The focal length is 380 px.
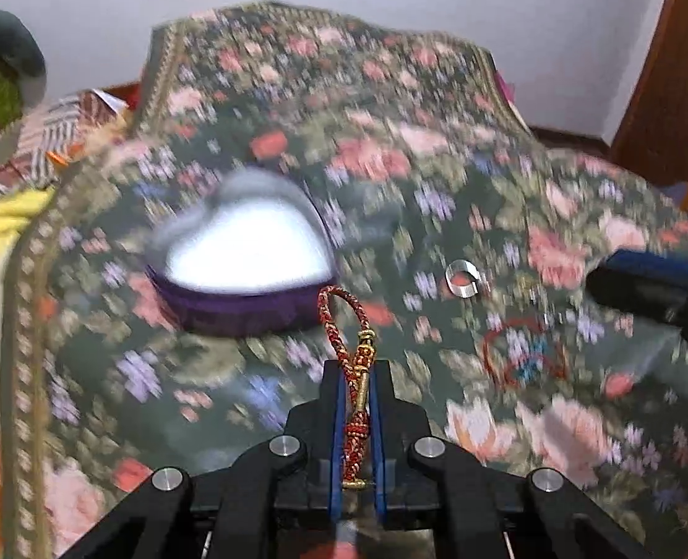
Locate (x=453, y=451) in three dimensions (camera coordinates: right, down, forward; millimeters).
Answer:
(24, 38, 74)

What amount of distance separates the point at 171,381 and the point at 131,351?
0.098 ft

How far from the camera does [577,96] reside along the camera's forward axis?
5.346 feet

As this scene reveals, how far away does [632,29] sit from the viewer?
1.281 meters

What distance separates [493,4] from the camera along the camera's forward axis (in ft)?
4.022

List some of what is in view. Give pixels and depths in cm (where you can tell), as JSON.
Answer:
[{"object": "pale ring", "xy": [463, 278]}, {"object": "open purple heart-shaped box", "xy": [246, 275], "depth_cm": 17.8}, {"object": "red-and-gold braided bracelet", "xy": [351, 337]}, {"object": "thin red bangle", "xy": [521, 355]}]

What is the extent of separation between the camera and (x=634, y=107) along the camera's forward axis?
4.906 feet

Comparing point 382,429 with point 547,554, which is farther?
point 382,429

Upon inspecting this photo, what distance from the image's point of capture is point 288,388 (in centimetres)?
16.5

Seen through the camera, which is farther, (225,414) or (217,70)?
(217,70)

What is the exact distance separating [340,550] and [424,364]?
0.099 m

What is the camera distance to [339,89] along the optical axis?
1.690ft

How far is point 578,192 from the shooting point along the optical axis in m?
0.293

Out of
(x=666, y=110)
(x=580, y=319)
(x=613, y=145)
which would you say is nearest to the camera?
(x=580, y=319)

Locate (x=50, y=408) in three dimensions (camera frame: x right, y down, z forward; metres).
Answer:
(-0.164, 0.071, 0.155)

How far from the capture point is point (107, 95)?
721 mm

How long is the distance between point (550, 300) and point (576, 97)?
2.077 meters

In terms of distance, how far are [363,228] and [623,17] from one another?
223.2cm
